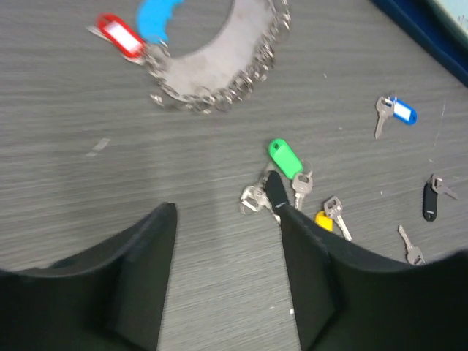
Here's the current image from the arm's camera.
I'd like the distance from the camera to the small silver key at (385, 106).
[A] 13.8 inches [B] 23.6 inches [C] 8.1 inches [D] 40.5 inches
A
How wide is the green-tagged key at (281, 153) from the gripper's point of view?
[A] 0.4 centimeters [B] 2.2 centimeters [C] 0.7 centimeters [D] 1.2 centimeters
B
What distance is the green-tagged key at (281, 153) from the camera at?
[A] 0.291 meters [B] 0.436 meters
A
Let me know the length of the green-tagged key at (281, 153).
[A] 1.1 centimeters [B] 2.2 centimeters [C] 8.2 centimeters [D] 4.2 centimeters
D
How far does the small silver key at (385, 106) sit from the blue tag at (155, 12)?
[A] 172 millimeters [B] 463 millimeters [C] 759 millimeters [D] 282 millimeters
D
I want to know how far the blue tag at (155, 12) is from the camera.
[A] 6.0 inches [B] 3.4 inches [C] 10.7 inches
C
